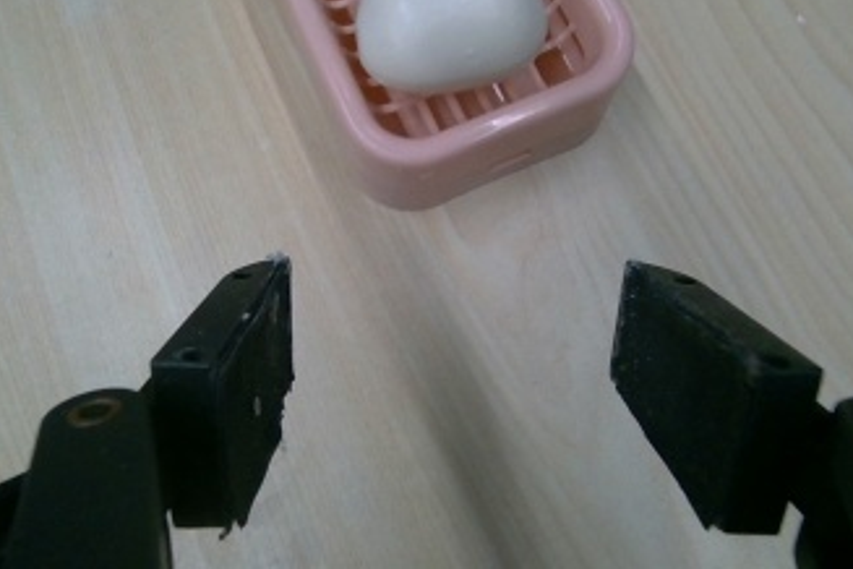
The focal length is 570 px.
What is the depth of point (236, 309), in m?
0.081
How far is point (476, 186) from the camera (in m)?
0.177
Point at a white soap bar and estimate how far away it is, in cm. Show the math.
Location: (449, 14)
Opposite edges: (358, 18), (543, 18)
Apparent span = 543 - 358 = 185 px
Physical span: about 4.8 cm
Depth = focal length * physical span / apparent span = 570 * 4.8 / 185 = 14.8 cm
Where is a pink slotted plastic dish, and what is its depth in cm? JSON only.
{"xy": [434, 144], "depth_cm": 14.9}
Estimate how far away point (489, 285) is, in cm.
17.3
